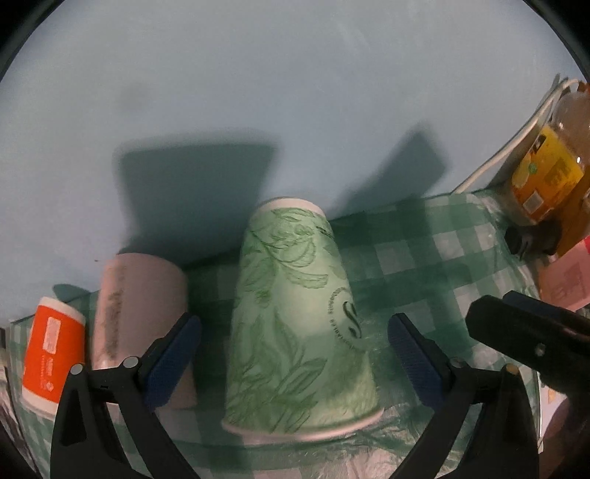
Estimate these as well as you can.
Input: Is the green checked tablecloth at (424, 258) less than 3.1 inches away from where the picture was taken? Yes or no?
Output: No.
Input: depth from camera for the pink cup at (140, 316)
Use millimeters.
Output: 113 millimeters.
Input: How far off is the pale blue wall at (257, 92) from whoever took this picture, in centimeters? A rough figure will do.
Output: 9 centimeters.
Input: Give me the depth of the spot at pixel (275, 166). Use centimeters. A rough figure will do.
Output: 13 centimeters.
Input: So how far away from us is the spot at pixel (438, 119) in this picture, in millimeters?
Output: 121 millimeters.
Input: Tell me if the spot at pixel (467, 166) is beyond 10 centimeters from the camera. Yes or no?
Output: Yes.
